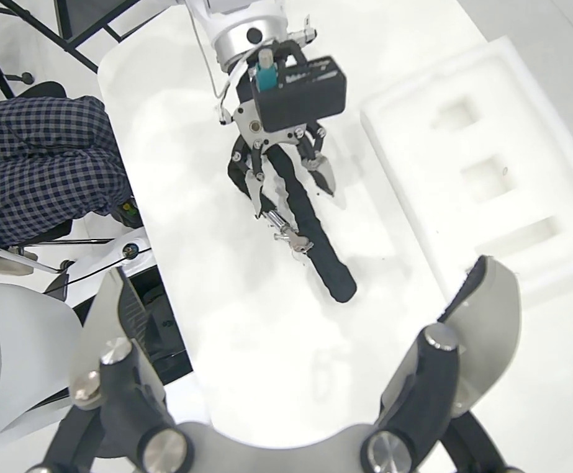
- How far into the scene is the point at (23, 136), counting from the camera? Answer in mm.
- around 701 millimeters
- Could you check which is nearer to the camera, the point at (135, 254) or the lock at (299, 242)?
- the lock at (299, 242)
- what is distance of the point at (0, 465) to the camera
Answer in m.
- around 1.377 meters
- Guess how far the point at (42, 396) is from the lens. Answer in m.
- around 0.382 meters
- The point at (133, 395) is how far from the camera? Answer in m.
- around 0.071 meters
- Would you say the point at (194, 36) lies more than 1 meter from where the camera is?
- no
